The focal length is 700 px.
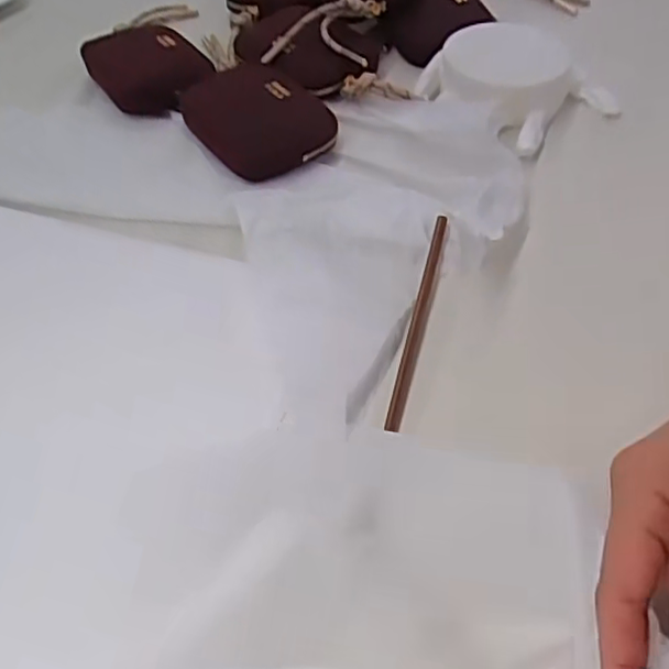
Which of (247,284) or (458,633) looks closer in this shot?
(458,633)

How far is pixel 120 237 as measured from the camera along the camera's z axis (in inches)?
17.40

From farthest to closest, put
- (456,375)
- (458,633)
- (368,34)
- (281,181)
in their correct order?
(368,34)
(281,181)
(456,375)
(458,633)

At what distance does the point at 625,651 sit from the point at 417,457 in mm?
104

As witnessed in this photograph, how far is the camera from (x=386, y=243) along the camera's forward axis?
1.395 ft

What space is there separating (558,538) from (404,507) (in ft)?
0.207

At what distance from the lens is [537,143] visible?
1.609 feet

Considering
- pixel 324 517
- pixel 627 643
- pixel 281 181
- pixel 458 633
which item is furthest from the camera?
pixel 281 181

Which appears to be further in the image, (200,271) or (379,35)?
(379,35)

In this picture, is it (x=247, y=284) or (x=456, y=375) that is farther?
(x=247, y=284)

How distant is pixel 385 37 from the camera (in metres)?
0.605

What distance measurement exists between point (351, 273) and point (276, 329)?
0.060 m

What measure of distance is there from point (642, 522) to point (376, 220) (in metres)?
0.253

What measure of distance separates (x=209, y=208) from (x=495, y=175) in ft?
0.615

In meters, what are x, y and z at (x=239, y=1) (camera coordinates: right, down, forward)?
(-0.090, -0.315, 0.664)

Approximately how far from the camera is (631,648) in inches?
9.40

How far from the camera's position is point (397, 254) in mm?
420

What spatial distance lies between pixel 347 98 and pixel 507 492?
35.3 cm

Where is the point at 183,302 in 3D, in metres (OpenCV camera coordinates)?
(-0.086, -0.018, 0.399)

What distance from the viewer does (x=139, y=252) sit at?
43.0cm

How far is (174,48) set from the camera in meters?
0.583

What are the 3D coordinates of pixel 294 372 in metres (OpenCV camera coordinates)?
(-0.020, 0.019, 0.353)

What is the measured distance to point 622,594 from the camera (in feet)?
0.797
